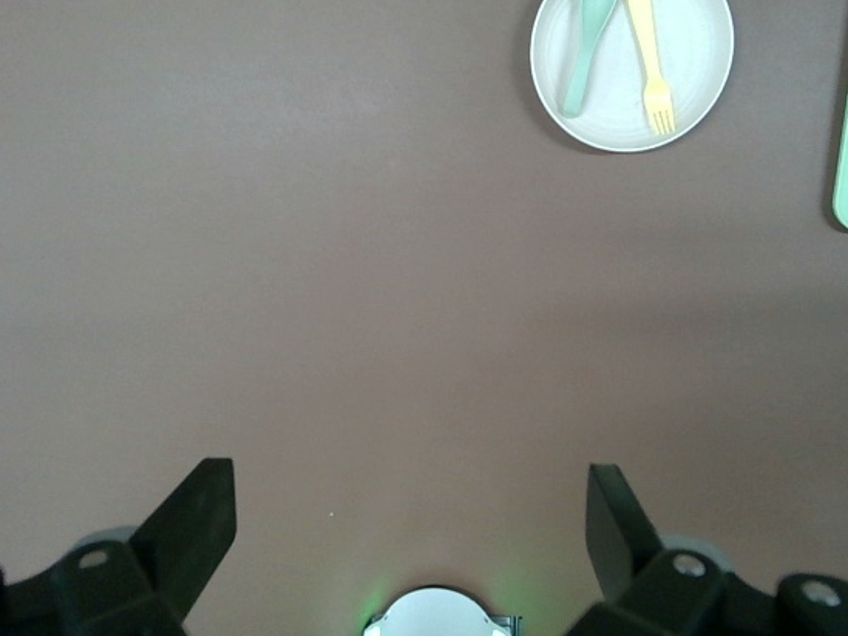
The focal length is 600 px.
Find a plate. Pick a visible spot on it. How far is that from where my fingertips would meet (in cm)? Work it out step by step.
Where the fingertips would meet: pixel (412, 498), depth ≈ 16.4 cm
Plate: pixel (632, 45), depth ≈ 61.1 cm
Forward = object depth − fingertip depth = 61.1 − 16.4 = 44.7 cm
Right of the fingertips ≈ 19.8 cm
Down from the fingertips ≈ -29.5 cm
Distance = √(forward² + right² + down²) = √(44.7² + 19.8² + (-29.5)²) = 57.1 cm
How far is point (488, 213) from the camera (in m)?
0.649
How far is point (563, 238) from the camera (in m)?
0.649
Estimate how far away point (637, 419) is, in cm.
67.9
